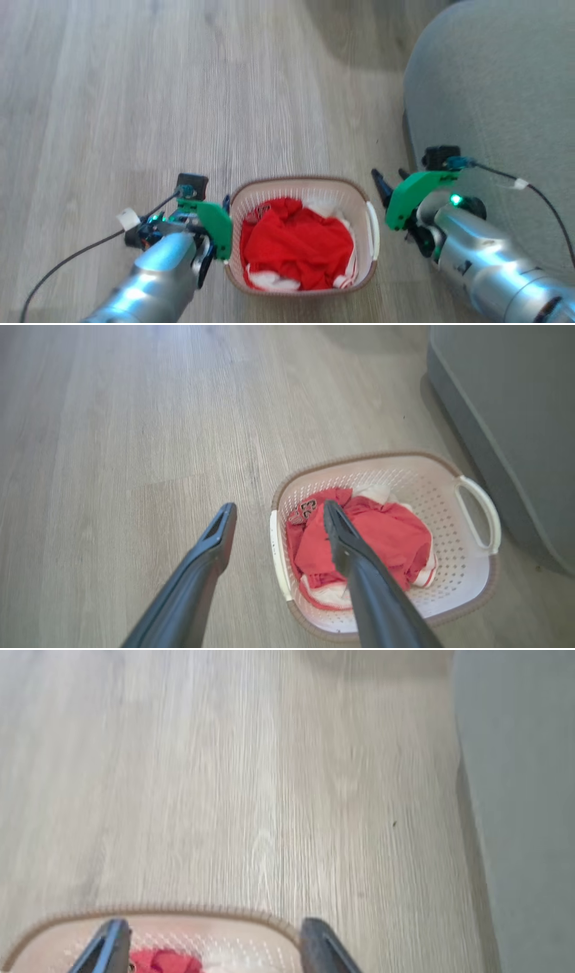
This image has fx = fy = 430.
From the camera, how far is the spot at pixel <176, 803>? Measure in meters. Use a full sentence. In this image, the depth of the spot at pixel <176, 803> is roughly 0.587 m.
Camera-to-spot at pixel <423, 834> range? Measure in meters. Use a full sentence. The camera sees the spot at pixel <423, 834> at a depth of 0.517 m.
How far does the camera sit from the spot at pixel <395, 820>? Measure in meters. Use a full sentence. From where the picture was taken, the spot at pixel <395, 820> is about 0.531 m away.
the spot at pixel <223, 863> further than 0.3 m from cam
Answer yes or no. yes
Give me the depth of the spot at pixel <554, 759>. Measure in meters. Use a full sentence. The estimated depth of the spot at pixel <554, 759> from the camera is 0.268 m.
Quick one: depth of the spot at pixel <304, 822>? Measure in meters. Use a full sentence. Looking through the camera, the spot at pixel <304, 822> is about 0.545 m away.
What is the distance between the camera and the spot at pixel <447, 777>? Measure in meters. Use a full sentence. From the lens, the spot at pixel <447, 777> is about 0.551 m away.
